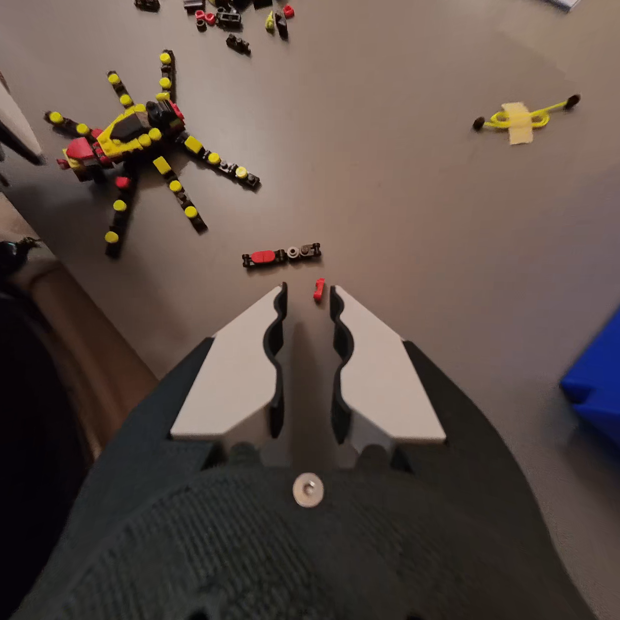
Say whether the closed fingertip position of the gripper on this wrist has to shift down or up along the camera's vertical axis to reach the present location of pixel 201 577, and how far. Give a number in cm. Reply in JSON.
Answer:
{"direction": "down", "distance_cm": 5.5}

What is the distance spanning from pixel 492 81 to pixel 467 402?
0.842ft

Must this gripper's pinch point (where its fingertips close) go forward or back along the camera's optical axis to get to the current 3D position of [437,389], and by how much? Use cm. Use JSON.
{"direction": "back", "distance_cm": 7.8}

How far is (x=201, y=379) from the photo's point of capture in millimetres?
78

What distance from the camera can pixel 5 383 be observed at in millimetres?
163

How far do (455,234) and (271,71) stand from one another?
0.19 metres

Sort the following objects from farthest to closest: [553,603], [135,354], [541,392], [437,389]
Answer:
[135,354] → [541,392] → [437,389] → [553,603]

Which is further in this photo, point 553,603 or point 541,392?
point 541,392

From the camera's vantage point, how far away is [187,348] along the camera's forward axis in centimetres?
17.2

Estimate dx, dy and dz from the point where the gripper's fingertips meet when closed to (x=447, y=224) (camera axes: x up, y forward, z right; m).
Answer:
(0.044, 0.027, 0.095)

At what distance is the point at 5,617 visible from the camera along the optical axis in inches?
5.48

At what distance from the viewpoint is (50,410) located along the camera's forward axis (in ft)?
0.58

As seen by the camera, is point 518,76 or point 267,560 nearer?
point 267,560

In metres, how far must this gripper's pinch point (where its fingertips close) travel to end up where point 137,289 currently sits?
0.12

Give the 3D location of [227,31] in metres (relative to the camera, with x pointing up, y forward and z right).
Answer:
(0.234, 0.218, -0.069)

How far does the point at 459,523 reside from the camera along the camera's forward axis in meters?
0.05

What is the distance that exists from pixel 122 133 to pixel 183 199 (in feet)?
0.18

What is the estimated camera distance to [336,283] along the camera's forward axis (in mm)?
176

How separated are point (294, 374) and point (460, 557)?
0.13 metres

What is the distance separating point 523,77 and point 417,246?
162mm

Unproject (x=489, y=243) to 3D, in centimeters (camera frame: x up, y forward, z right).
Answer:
(4.5, 17.6, 12.2)

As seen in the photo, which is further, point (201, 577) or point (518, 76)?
point (518, 76)

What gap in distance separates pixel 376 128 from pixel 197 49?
0.543 feet

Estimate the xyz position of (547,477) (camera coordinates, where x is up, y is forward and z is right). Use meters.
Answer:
(-0.096, 0.148, 0.136)

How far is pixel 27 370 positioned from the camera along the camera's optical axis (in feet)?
0.58

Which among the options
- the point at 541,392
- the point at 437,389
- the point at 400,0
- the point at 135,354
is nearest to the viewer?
the point at 437,389

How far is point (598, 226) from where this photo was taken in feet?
0.57
